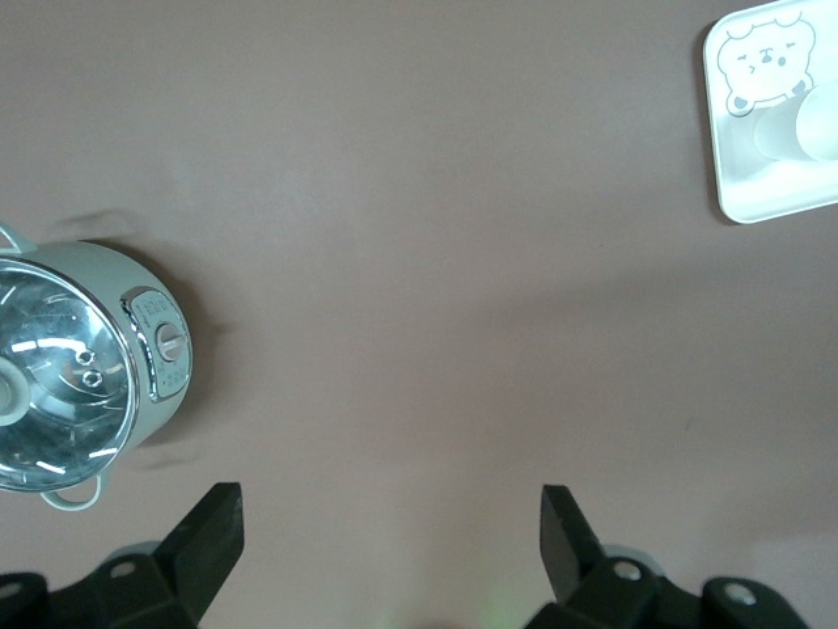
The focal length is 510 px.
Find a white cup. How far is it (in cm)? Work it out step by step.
Pixel: (799, 130)
Opposite edges: (796, 97), (796, 160)
Span in the image = 160 − 97 = 63 px
Real span ≈ 5.9 cm
Depth = focal length × real span ÷ span in the image = 510 × 5.9 ÷ 63 = 47.8 cm
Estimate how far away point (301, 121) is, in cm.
56.2
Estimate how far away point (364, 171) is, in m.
0.573
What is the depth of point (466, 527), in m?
0.671
